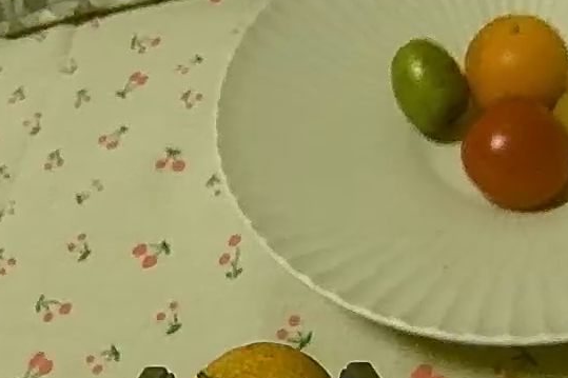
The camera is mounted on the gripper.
Prompt: Thinking about the actual objects, which is larger, the white plate at pixel (372,211) or the red fruit at pixel (518,158)?
Response: white plate

Prompt: The red fruit at pixel (518,158) is where the white plate at pixel (372,211) has to end up. Which way does it move, left or right?
Response: right

Prompt: Relative to the red fruit at pixel (518,158), is the green fruit at pixel (430,92) on the left or the right in the image?
Response: left

Prompt: Image-space vertical direction of the white plate at pixel (372,211) relative to the green fruit at pixel (430,92): up or down?
Response: down

